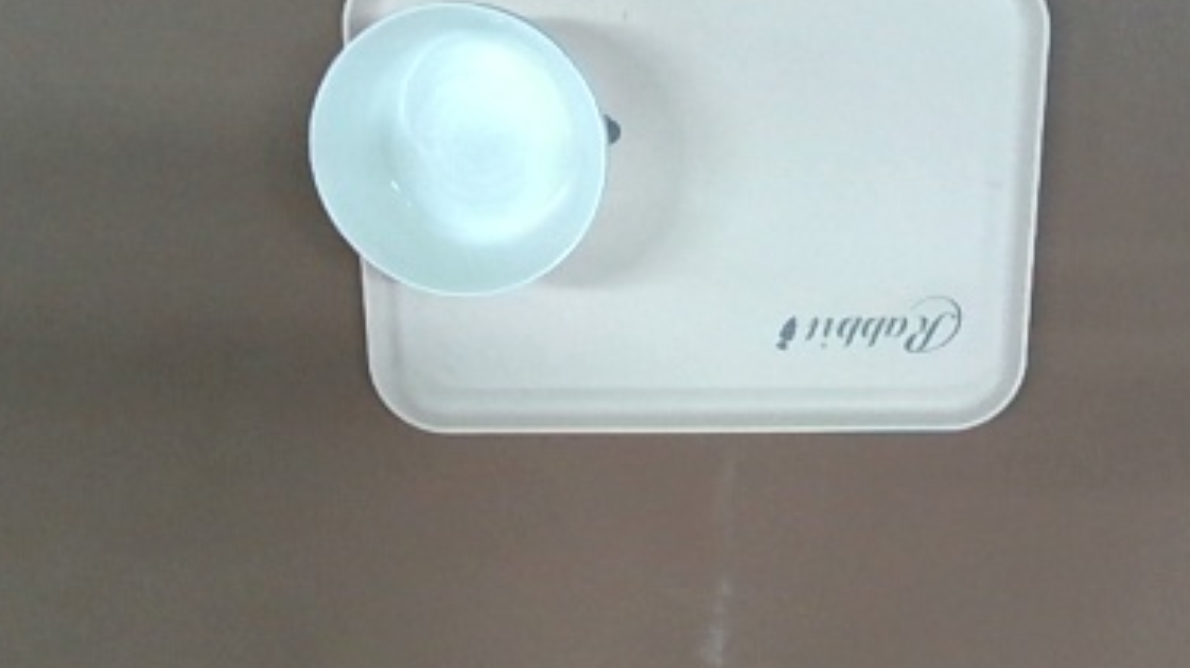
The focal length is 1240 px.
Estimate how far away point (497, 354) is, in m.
0.581
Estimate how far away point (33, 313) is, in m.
0.570
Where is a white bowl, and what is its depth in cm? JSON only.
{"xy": [456, 144], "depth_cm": 53.7}
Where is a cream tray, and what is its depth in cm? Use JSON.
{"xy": [911, 157], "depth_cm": 56.0}
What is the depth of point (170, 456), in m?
0.592
